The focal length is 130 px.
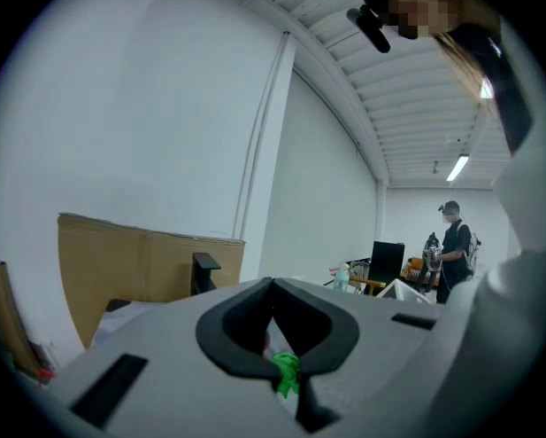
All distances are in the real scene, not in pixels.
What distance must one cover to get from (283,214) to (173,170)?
0.684 meters

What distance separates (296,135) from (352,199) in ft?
4.575

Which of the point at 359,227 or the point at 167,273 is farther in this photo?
the point at 359,227

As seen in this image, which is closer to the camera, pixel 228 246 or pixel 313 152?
pixel 228 246

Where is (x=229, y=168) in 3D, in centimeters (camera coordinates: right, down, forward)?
(-16.0, -18.7, 45.8)

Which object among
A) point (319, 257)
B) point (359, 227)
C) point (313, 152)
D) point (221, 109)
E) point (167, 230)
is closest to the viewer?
point (167, 230)

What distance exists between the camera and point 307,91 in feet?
3.401

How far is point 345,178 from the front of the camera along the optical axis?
1616 millimetres

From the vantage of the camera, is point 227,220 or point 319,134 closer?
point 227,220

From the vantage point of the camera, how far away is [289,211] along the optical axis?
934 millimetres

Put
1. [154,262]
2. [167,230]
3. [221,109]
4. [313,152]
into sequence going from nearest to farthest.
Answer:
1. [154,262]
2. [167,230]
3. [221,109]
4. [313,152]

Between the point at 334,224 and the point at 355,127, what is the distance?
166.1 centimetres

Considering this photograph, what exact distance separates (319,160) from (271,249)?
3.082 feet

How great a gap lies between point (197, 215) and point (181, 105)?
15.71 inches

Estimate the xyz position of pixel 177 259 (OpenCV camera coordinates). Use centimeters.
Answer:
(-27.9, 12.0, 33.4)

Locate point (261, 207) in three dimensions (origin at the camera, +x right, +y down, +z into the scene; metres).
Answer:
(-0.046, -0.044, 0.524)

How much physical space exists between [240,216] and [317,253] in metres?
0.980

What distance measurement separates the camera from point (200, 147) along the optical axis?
0.385m

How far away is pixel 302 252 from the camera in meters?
1.069

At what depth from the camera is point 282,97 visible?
558mm

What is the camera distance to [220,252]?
0.418m

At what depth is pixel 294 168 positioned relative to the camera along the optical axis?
0.939 m

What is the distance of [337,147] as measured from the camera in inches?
56.84
